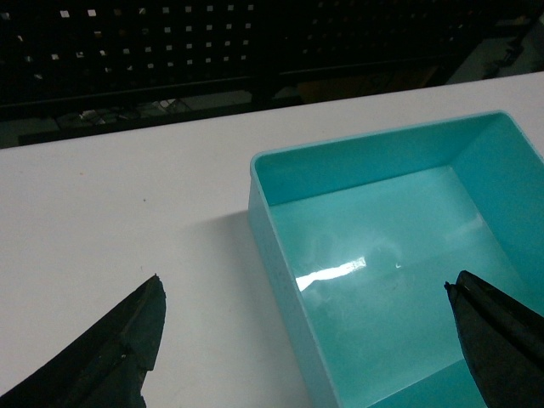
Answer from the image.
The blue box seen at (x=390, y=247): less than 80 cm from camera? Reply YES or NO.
YES
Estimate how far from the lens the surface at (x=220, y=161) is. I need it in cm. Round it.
Depth: 41 cm.
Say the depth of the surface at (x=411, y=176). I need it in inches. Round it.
That's 18 in.
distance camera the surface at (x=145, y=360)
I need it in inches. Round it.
That's 3 in.
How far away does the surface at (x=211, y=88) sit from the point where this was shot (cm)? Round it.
It's roughly 71 cm from the lens.
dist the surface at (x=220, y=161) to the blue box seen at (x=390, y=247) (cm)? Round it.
About 22 cm apart.
